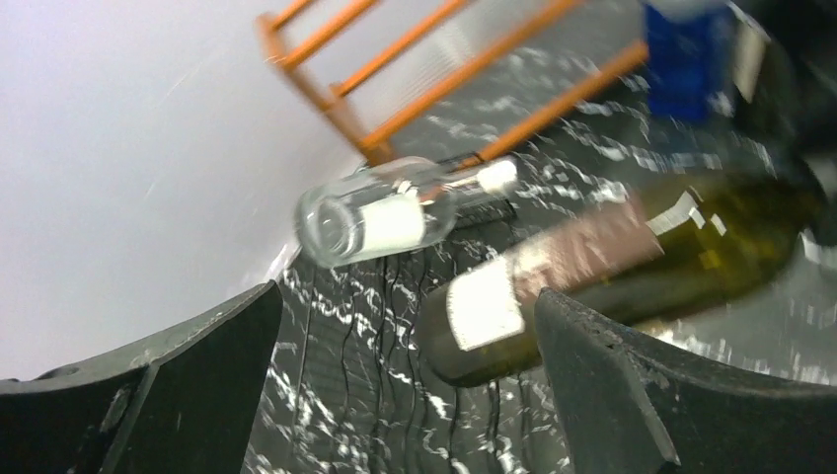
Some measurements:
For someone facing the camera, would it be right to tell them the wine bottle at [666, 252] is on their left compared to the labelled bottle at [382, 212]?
yes

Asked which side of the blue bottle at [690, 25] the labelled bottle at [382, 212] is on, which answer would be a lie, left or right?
right

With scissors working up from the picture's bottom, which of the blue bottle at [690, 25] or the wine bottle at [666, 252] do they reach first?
the wine bottle

